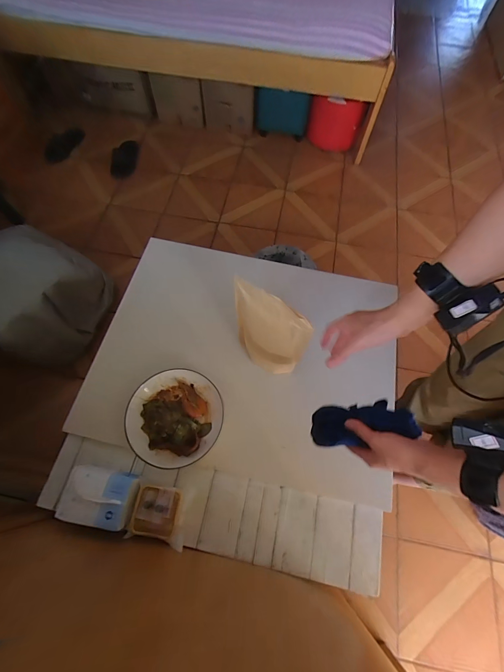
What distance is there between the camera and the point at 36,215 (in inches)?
53.17

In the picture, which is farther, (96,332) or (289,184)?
(289,184)

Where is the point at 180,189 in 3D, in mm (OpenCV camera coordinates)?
(-372, -762, 1530)

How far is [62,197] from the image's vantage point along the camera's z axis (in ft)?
4.62

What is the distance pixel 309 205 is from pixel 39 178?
128.8 centimetres

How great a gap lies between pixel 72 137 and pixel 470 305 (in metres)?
1.84

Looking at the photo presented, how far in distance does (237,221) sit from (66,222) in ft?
2.73

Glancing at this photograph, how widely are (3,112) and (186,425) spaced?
168.6 cm

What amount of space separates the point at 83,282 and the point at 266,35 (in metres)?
1.23

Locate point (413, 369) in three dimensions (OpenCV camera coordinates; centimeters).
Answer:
(64.6, 13.4, 117.2)

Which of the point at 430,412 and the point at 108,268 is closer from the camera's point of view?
the point at 430,412

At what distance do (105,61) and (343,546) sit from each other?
1.99 meters

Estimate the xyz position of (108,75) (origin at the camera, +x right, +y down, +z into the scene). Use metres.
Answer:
(-0.672, -1.225, 1.377)

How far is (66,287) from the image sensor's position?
0.98m

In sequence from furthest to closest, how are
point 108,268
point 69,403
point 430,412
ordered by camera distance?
point 108,268 → point 69,403 → point 430,412

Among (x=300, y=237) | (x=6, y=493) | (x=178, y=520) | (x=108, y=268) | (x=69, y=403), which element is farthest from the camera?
(x=300, y=237)

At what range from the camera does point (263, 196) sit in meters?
1.51

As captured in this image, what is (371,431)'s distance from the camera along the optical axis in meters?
0.46

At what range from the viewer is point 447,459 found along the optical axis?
366 millimetres

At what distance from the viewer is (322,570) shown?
56.3cm

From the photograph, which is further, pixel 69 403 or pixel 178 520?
pixel 69 403

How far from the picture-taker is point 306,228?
1.45 m

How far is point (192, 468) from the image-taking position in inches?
24.32
